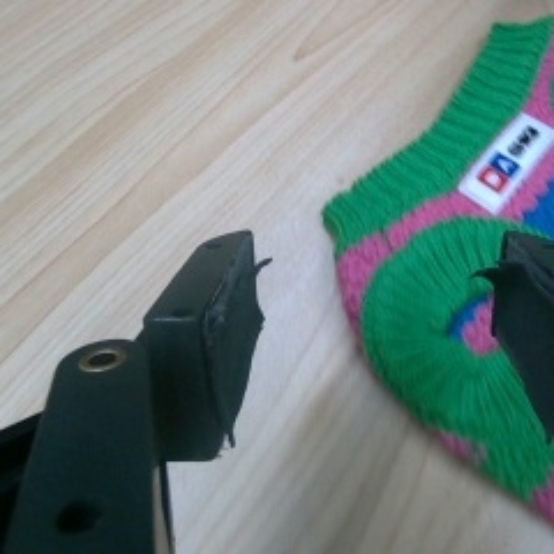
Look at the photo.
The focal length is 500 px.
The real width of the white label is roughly 1.4 centimeters.
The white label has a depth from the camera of 15.7 centimeters.
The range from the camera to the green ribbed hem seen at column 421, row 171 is 16.1 centimeters.
